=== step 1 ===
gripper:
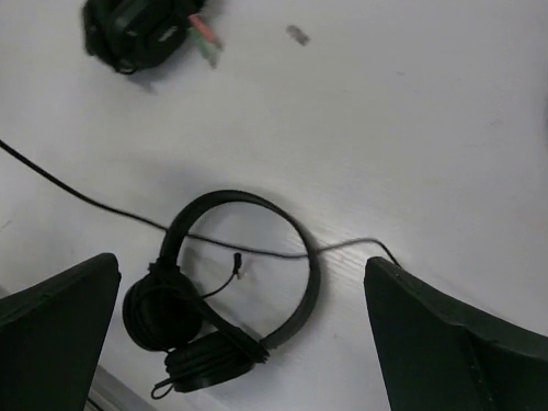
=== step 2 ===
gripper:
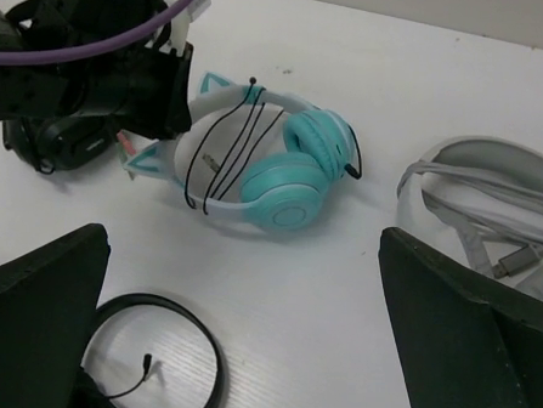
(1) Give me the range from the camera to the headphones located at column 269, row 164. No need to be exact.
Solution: Approximately 466 millimeters
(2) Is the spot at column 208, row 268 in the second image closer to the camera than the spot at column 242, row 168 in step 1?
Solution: No
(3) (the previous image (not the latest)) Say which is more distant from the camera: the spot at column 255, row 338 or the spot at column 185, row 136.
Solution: The spot at column 185, row 136
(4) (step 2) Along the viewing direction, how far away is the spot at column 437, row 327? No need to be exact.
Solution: Approximately 103 millimeters
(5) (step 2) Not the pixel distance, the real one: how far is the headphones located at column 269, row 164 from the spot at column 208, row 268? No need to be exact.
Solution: Approximately 130 millimeters
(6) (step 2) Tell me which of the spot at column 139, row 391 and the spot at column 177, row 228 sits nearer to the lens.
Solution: The spot at column 139, row 391
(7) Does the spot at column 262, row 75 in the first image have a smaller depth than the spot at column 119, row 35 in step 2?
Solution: No
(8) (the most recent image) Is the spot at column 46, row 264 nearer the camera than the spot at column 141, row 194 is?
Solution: Yes
